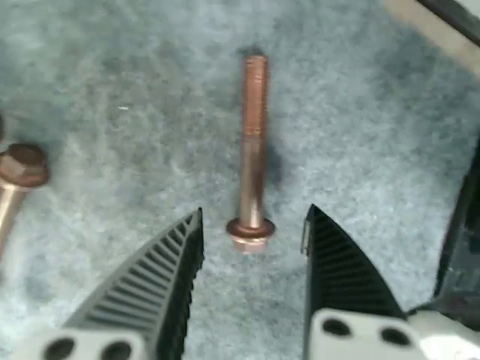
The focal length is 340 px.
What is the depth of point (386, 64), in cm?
12.7
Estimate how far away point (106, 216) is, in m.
0.151
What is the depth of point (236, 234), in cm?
14.3
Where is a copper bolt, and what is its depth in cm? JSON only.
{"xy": [250, 230], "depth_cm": 14.3}
